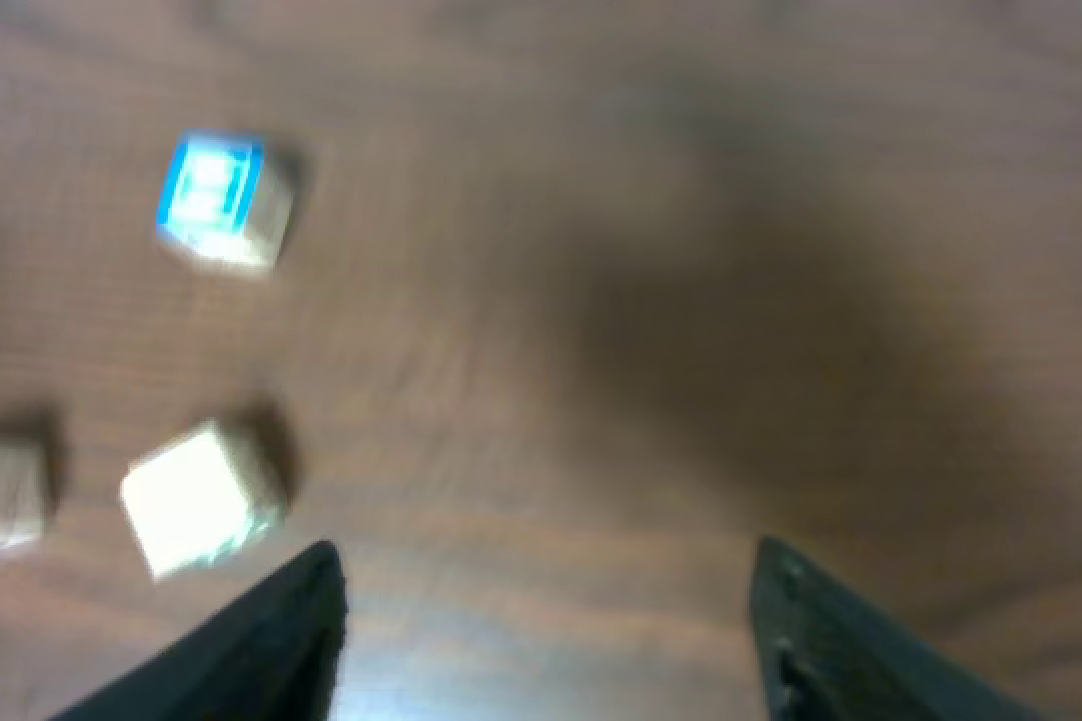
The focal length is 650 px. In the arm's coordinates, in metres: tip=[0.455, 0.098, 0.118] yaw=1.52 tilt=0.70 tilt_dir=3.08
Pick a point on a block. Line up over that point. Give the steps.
Block: at (227, 193)
Going straight down, the gripper lands at: (533, 563)
Gap right in the picture ≈ -0.103 m
Gap up in the picture ≈ 0.118 m
Picture right, in the arm's axes = (cos(yaw), sin(yaw)) = (cos(1.52), sin(1.52)) = (0.051, 0.999)
Picture up, in the arm's axes = (-sin(yaw), cos(yaw)) = (-0.999, 0.051)
Move = gap right * picture right + gap up * picture up = -0.103 * (0.051, 0.999) + 0.118 * (-0.999, 0.051) = (-0.123, -0.097) m
New position = tip + move = (0.455, 0.098) + (-0.123, -0.097) = (0.332, 0.001) m
Distance to move = sqrt((-0.123)^2 + (-0.097)^2) = 0.157 m
Already lined up (within 0.02 m)? 0.157 >= 0.02, so no
